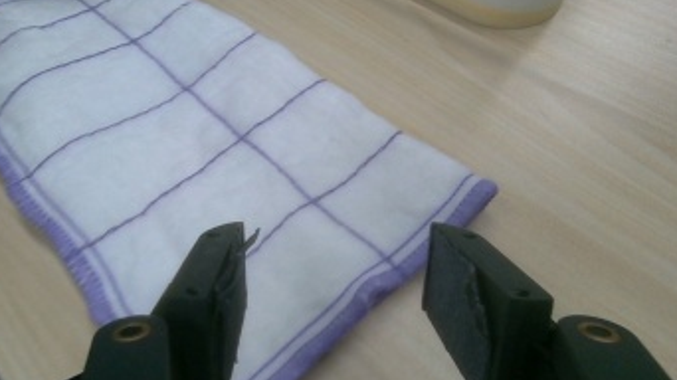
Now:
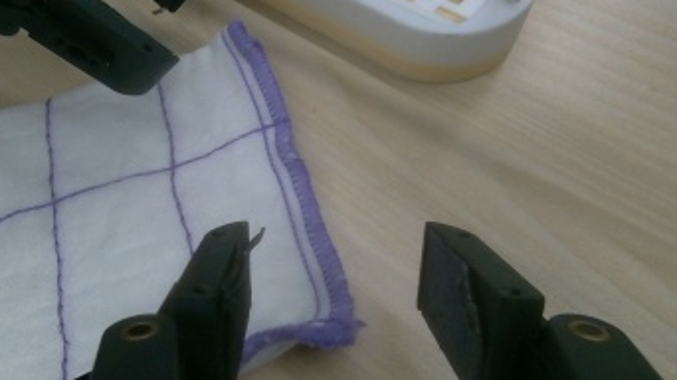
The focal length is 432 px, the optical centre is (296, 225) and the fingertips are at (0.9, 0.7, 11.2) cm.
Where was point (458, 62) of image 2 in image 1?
[521, 7]
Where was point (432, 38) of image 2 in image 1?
out of view
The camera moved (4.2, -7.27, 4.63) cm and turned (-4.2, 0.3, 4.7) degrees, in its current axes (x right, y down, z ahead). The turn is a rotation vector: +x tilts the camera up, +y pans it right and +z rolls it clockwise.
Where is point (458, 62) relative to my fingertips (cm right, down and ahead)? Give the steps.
Match in image 1: (521, 7)
Lens distortion: small
Corrected for the turn = (521, 7) rotated by (4.2, -0.3, -4.7) degrees = (507, -52)
Shift in y = -52 - 62 = -114 px
Pixels from centre = -52 - 225 = -277 px
Depth = (focal length * move down - pixels from centre * move ahead) / shift = (432 * (-7.27) - (-277) * 4.63) / (-114) = (-3140.64 - (-1282.51)) / (-114) = -1858.13 / (-114) = 16.3 cm
Right of the camera = (x - centre x) * depth / focal length = (458 - 296) * 16.3 / 432 = 6.1 cm
Down from the camera = (y - centre y) * depth / focal length = (62 - 225) * 16.3 / 432 = -6.2 cm
Offset = (right, down, depth) - fingertips = (6.1, -6.2, 16.3) - (0.9, 0.7, 11.2) = (5.2, -6.9, 5.1) cm
Between the fingers? no
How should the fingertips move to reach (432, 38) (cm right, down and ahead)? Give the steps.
Match in image 1: out of view, so can't triangulate
Depth by eye ~ 15.4 cm
Right of the camera = (x - centre x) * depth / focal length = (432 - 296) * 15.4 / 432 = 4.8 cm
Down from the camera = (y - centre y) * depth / focal length = (38 - 225) * 15.4 / 432 = -6.7 cm
Offset = (right, down, depth) - fingertips = (4.8, -6.7, 15.4) - (0.9, 0.7, 11.2) = (3.9, -7.4, 4.2) cm
Between the fingers? no
